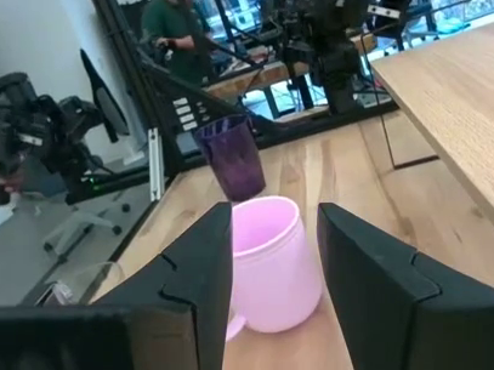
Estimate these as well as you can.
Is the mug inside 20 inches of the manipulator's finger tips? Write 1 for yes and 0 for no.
1

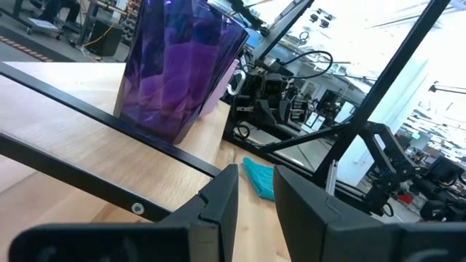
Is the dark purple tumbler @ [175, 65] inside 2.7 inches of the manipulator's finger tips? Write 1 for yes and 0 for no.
0

